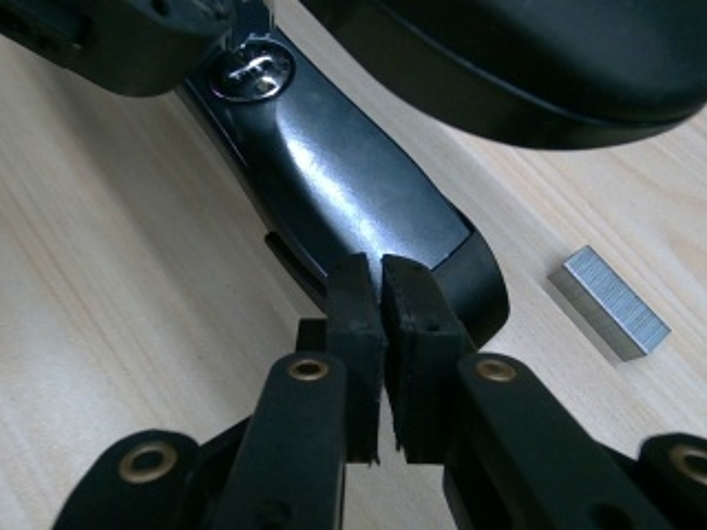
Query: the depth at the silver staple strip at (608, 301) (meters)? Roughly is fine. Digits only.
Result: 0.14
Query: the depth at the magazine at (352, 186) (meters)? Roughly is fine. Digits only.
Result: 0.14
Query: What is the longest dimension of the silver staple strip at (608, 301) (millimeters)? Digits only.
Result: 34
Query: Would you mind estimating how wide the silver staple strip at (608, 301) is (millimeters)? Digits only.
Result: 16
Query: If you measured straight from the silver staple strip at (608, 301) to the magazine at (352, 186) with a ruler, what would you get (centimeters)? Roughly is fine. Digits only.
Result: 8
